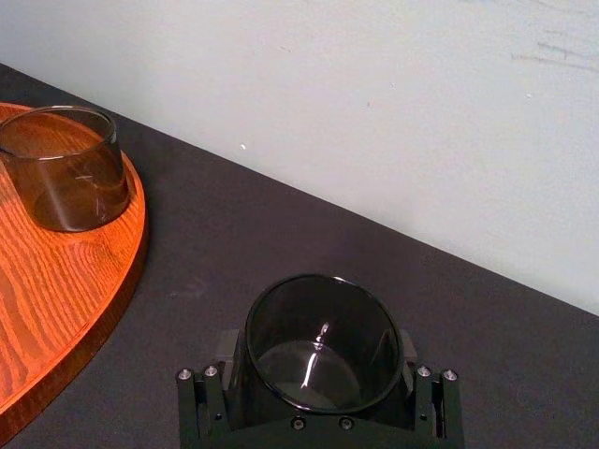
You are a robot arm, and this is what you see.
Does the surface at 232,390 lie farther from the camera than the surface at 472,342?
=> Nope.
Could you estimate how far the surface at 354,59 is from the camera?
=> 9.9 inches.
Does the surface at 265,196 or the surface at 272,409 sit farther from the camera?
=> The surface at 265,196.
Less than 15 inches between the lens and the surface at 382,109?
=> Yep.
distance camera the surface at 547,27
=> 7.7 inches.
